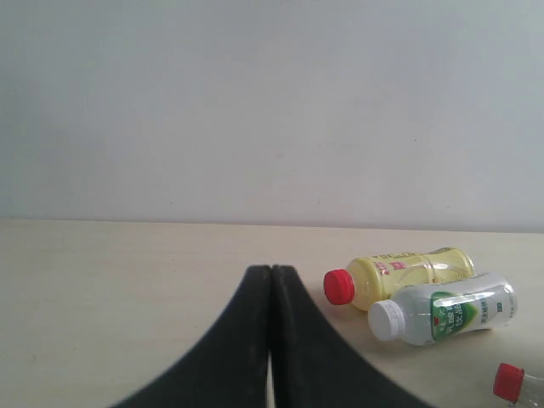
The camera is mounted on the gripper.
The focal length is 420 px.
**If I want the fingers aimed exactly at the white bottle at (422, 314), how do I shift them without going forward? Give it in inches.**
6.1 inches to the right; 8.1 inches down

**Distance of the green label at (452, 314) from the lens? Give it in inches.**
roughly 17.6 inches

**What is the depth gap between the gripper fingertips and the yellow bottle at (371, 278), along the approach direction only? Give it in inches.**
roughly 12.6 inches

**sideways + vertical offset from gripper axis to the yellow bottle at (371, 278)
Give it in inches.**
4.5 inches to the right; 7.9 inches down

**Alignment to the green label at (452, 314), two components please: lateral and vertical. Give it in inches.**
7.5 inches to the right; 8.4 inches down

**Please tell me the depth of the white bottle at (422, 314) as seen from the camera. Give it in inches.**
roughly 17.2 inches

